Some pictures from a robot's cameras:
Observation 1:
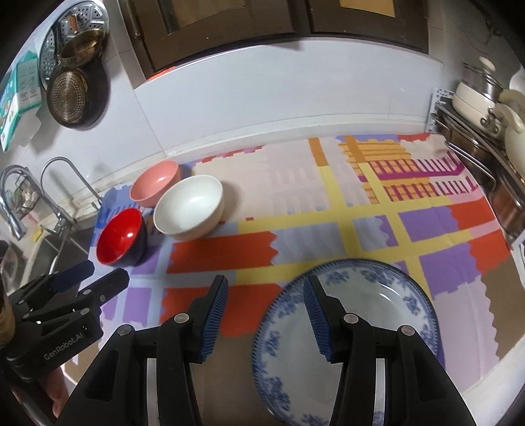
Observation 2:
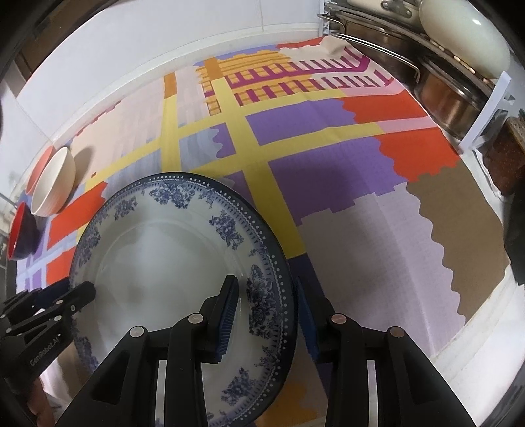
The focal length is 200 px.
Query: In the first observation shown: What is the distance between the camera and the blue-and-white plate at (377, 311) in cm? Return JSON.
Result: {"value_cm": 19.4}
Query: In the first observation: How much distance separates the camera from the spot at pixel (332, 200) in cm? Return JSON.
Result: {"value_cm": 32.2}
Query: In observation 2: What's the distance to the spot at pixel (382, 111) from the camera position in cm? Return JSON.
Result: {"value_cm": 21.2}
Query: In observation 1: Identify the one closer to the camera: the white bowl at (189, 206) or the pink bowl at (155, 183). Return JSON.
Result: {"value": "white bowl"}
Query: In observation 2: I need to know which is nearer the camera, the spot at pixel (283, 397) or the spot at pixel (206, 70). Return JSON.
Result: {"value": "spot at pixel (283, 397)"}
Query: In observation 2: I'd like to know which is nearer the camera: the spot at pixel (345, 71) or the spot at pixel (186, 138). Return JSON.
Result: {"value": "spot at pixel (186, 138)"}
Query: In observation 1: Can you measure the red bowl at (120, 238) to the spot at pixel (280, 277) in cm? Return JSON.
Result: {"value_cm": 31.2}
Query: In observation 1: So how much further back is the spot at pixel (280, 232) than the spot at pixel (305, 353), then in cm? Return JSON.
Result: {"value_cm": 12.0}
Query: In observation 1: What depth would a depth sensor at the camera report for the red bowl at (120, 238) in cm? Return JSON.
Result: {"value_cm": 32.0}
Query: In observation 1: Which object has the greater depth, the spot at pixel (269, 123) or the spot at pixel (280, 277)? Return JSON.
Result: {"value": "spot at pixel (269, 123)"}
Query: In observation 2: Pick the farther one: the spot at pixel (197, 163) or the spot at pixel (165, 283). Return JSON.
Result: {"value": "spot at pixel (197, 163)"}
